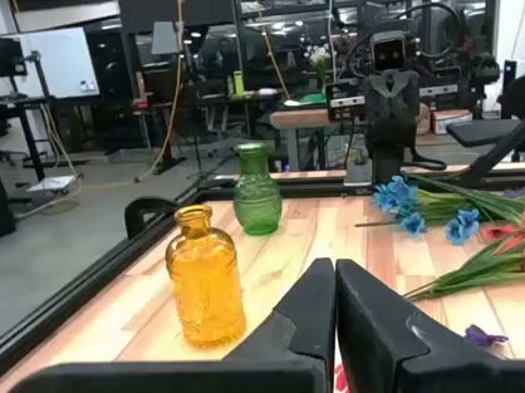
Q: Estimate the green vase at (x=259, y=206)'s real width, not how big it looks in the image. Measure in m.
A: about 0.07 m
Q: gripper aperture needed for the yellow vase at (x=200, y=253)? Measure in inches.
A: about 2 in
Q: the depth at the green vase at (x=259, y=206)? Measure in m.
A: about 0.62 m
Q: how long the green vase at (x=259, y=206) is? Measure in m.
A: about 0.14 m
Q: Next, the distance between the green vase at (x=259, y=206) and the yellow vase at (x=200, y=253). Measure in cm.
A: about 26 cm
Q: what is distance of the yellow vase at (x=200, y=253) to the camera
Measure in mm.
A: about 358 mm
